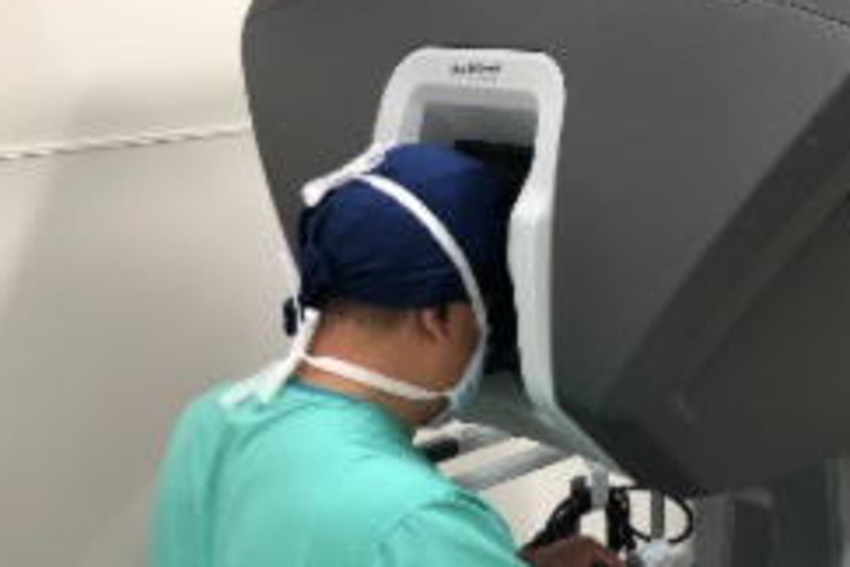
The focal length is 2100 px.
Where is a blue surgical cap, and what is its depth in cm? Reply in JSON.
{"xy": [397, 239], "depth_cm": 200.9}
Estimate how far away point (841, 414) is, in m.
2.065
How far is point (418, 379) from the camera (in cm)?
211.5
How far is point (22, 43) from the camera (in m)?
2.513
